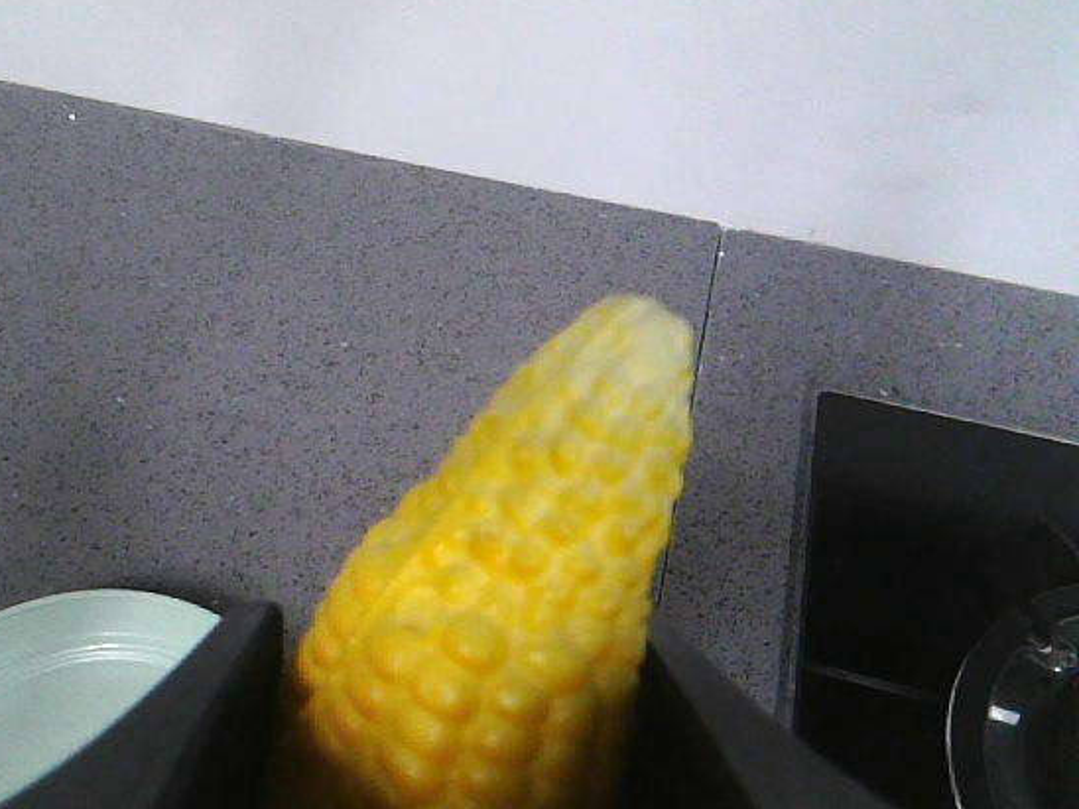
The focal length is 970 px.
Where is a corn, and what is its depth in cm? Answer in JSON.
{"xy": [455, 729], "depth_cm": 9.0}
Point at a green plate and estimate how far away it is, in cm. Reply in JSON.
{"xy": [0, 703], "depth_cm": 39.8}
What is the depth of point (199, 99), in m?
0.60
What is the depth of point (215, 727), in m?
0.09
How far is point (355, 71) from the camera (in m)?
0.55
